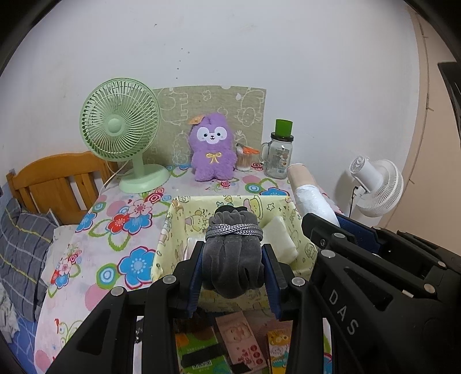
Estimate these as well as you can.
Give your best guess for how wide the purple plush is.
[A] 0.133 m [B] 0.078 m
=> A
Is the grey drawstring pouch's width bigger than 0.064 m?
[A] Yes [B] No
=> B
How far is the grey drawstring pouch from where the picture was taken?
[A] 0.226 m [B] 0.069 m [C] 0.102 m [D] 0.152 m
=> C
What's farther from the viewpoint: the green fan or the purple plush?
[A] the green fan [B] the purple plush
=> B
